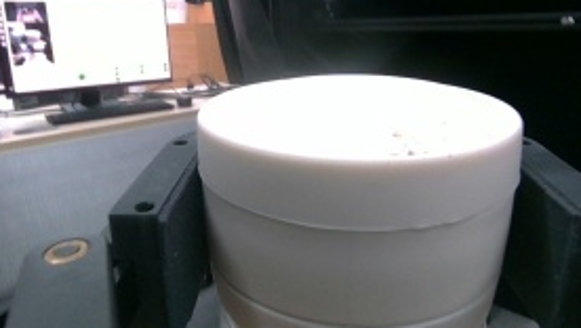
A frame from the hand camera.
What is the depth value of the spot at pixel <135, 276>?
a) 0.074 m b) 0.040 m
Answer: a
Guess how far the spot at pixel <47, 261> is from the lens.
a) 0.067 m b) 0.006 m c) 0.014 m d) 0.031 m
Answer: a
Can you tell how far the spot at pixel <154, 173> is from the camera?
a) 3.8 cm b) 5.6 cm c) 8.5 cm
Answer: c
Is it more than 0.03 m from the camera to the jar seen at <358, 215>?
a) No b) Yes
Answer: b
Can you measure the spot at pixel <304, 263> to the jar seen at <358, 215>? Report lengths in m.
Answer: 0.012 m
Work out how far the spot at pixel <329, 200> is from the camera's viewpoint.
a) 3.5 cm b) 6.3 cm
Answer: b
